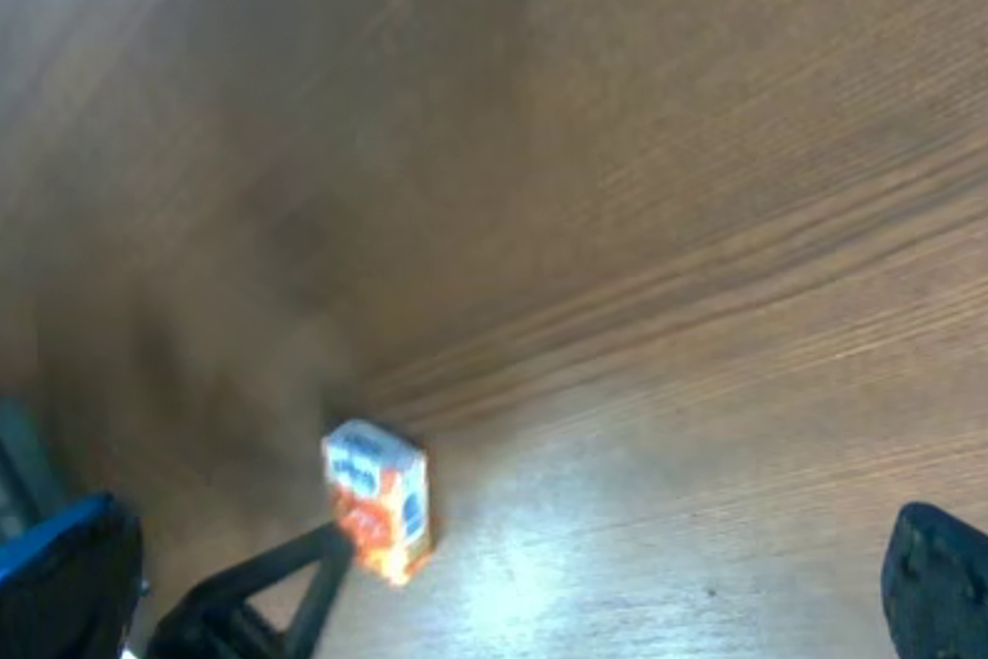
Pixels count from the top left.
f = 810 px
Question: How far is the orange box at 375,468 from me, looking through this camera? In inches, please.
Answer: Maybe 16.2 in.

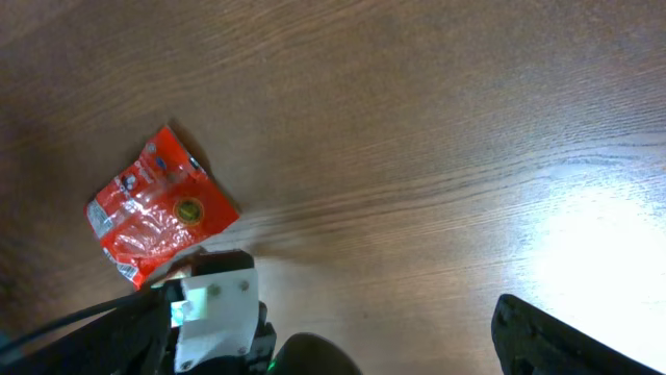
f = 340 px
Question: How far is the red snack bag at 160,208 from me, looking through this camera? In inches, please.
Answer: Maybe 13.5 in.

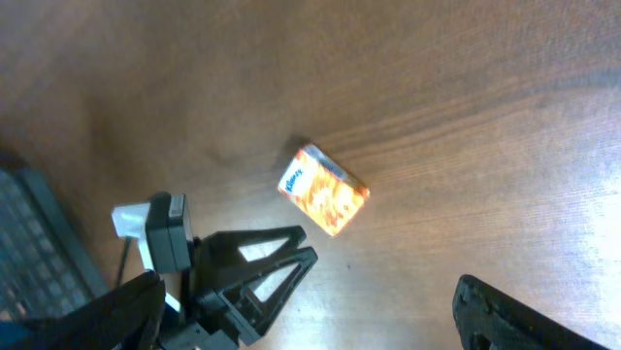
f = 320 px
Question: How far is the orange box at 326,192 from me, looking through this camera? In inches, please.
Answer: Maybe 11.4 in.

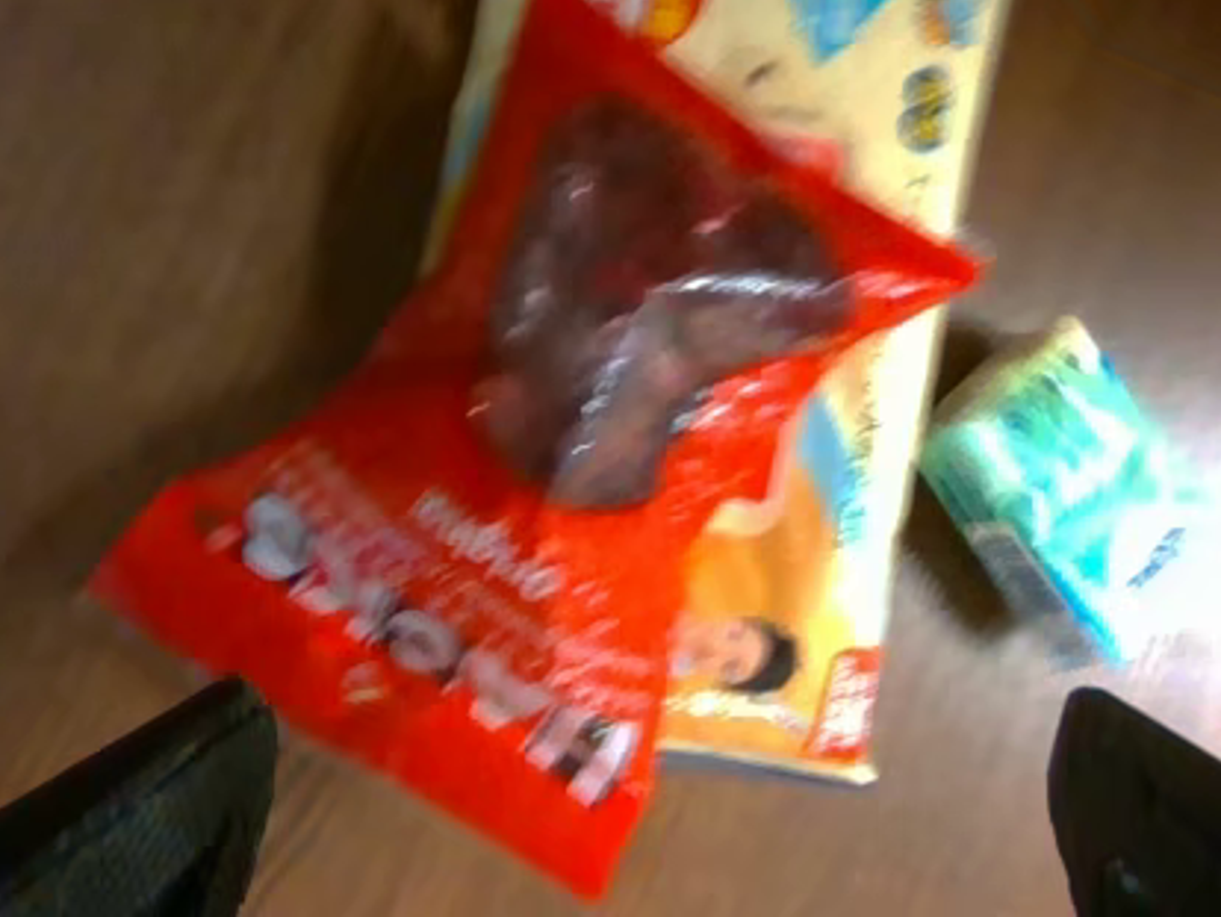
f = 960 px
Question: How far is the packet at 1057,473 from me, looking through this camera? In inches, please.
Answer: Maybe 9.5 in.

